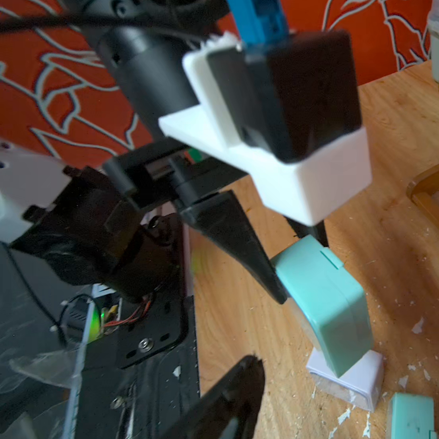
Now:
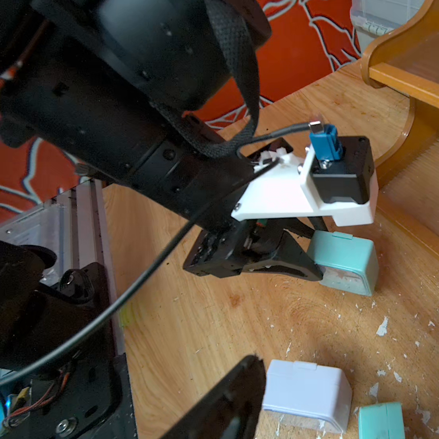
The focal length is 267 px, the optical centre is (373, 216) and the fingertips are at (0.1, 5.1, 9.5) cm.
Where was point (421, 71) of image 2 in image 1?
out of view
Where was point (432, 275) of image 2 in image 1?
out of view
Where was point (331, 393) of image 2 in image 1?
[372, 371]
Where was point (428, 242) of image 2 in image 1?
out of view
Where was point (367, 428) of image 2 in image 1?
[400, 411]
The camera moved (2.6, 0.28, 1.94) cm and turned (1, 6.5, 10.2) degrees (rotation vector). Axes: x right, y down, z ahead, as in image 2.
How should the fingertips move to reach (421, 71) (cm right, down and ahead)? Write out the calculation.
Same point in image 1: out of view, so can't triangulate
Depth ≈ 26.6 cm
Right of the camera ≈ 4.8 cm
Down from the camera ≈ -13.5 cm
Offset = (right, down, depth) - fingertips = (4.8, -13.5, 26.6) - (0.1, 5.1, 9.5) = (4.7, -18.6, 17.1) cm
Between the fingers? no
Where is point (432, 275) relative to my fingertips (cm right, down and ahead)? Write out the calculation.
Same point in image 1: out of view, so can't triangulate
Depth ≈ 30.5 cm
Right of the camera ≈ 6.8 cm
Down from the camera ≈ 6.3 cm
Offset = (right, down, depth) - fingertips = (6.8, 6.3, 30.5) - (0.1, 5.1, 9.5) = (6.7, 1.2, 21.0) cm
Between the fingers? no
